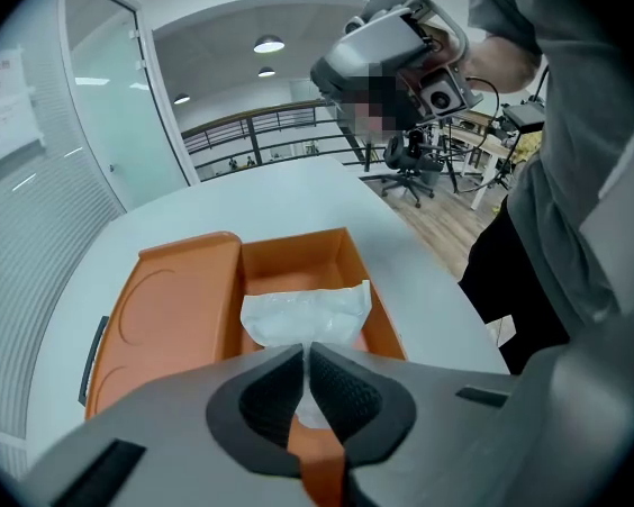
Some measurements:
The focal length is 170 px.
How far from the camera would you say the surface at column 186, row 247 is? Its depth is about 154 mm.
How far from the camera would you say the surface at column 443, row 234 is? Its depth is about 1357 mm.
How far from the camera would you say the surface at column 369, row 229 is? Its depth is about 265 mm.
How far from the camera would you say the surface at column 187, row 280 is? Its depth is about 131 mm.
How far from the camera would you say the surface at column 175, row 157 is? Its depth is about 1151 mm.
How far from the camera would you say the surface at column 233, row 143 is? Its depth is about 1819 mm.
